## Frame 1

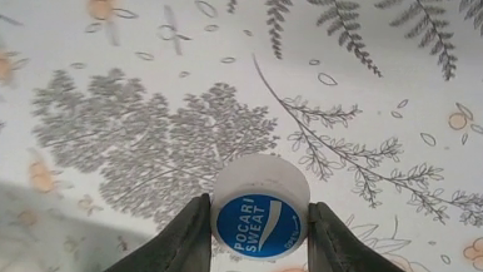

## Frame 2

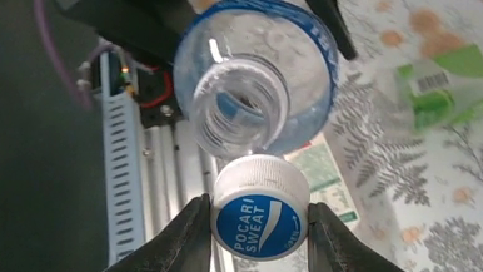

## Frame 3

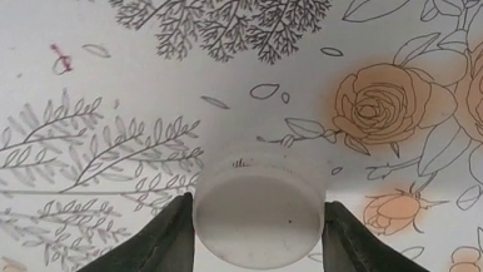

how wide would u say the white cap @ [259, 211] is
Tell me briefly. Best guess: 0.037 m.
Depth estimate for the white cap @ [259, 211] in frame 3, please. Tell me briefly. The depth is 0.140 m.
